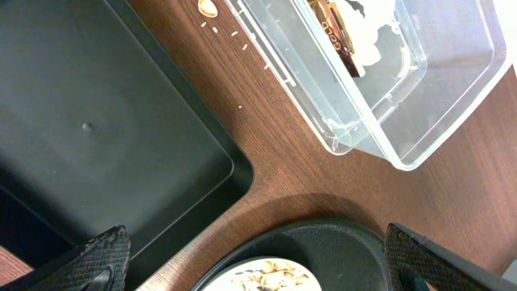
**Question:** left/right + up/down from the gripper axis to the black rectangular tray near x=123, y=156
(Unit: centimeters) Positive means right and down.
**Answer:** -12.8, 4.5

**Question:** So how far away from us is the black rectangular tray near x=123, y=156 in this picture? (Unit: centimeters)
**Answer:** 24.8

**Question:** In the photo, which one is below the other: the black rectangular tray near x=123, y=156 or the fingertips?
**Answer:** the fingertips

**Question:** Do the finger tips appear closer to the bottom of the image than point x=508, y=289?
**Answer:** no

